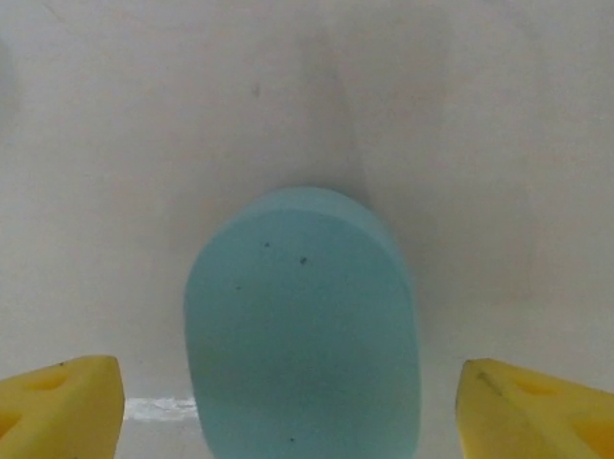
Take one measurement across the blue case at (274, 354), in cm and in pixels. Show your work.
Physical span ≈ 3.8 cm
Opposite edges: (189, 363), (416, 340)
Span in pixels = √((416 - 189)² + (363 - 340)²) = 228 px
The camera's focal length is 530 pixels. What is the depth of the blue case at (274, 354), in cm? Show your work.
Depth = focal length · physical span / span in pixels = 530 · 3.8 / 228 = 8.8 cm
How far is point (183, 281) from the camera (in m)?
0.12
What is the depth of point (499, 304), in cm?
10.8
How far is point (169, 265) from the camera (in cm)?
11.7
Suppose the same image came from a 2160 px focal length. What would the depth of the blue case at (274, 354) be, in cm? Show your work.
Depth = focal length · physical span / span in pixels = 2160 · 3.8 / 228 = 36.0 cm
